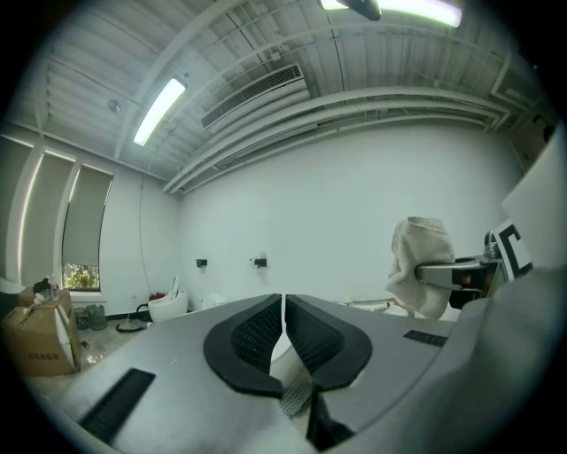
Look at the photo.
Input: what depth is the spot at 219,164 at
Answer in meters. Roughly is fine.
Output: The depth is 2.07 meters.
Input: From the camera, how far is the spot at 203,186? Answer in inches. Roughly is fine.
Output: 97 inches from the camera.
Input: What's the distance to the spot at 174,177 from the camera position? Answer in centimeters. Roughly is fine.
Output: It's roughly 205 centimeters from the lens.
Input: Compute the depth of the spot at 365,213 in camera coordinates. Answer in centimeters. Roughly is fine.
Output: About 126 centimeters.
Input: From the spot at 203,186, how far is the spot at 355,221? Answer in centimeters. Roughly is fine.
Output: Around 279 centimeters.
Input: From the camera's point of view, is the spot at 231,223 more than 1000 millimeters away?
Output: Yep.
